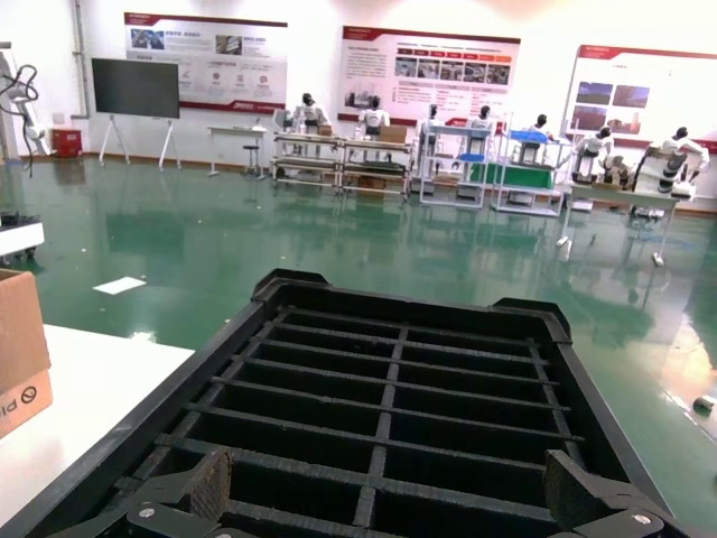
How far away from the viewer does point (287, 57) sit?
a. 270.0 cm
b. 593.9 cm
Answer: b.
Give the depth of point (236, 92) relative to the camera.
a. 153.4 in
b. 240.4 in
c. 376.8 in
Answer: b.
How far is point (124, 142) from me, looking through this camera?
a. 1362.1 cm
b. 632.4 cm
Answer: b.
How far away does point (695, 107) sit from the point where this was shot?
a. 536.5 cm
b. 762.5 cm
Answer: a.
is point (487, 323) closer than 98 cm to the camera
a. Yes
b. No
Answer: a.
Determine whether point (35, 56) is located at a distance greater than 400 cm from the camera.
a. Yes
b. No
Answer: a.
